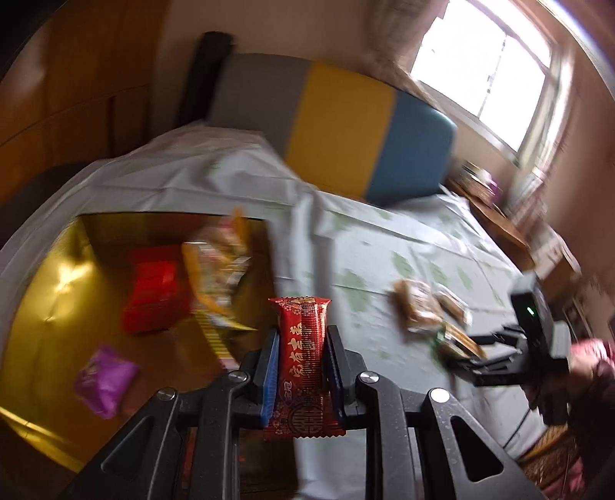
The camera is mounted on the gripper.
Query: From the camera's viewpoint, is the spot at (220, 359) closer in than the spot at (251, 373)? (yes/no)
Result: no
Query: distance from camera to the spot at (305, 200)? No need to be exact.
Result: It's roughly 43 cm from the lens.
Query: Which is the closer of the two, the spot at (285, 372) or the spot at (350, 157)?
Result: It looks like the spot at (285, 372) is nearer.
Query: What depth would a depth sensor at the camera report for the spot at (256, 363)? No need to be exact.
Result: I'd say 9 cm.
